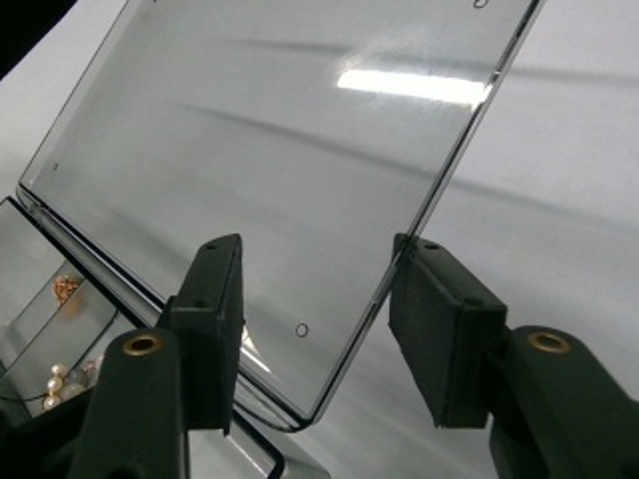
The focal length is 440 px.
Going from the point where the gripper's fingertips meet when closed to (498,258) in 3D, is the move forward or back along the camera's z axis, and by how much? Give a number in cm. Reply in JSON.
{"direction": "forward", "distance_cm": 2.9}

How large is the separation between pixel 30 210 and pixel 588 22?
237mm

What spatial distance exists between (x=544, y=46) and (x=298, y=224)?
0.12 metres

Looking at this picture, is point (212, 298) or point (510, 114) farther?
point (510, 114)

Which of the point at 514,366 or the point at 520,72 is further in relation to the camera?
the point at 520,72

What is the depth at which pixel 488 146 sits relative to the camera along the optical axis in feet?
0.54

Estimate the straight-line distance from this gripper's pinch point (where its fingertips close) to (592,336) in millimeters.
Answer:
76

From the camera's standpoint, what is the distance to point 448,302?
7.1 cm

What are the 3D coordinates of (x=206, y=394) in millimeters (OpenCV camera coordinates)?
(-18, 25, 69)

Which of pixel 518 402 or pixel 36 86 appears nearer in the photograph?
pixel 518 402

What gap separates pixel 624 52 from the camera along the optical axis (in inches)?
6.50

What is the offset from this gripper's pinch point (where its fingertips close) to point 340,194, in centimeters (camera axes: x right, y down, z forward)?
(0.9, -2.5, 6.6)

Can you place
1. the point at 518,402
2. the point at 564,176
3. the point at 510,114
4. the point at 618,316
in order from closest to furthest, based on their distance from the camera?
the point at 518,402 → the point at 618,316 → the point at 564,176 → the point at 510,114

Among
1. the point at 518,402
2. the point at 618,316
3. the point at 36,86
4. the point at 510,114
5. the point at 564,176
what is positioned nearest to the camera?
the point at 518,402

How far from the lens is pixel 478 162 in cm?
16.2

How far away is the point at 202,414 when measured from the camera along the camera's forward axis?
0.227 feet

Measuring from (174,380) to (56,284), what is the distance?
0.566ft

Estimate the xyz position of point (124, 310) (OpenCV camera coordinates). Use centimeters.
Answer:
(-5.2, 1.9, 11.2)

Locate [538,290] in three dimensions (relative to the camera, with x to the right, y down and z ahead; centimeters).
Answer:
(6.3, 1.5, 13.2)

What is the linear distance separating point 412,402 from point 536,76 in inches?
5.16

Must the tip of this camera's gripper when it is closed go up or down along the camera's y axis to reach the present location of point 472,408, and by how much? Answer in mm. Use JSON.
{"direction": "down", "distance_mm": 20}

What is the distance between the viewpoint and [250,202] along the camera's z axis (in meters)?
0.20

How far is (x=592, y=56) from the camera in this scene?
0.555 ft

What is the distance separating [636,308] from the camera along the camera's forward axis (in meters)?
0.12

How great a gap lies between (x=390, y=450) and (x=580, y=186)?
3.95 inches

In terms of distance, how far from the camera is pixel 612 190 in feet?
0.46

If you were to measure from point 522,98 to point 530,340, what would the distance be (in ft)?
0.43
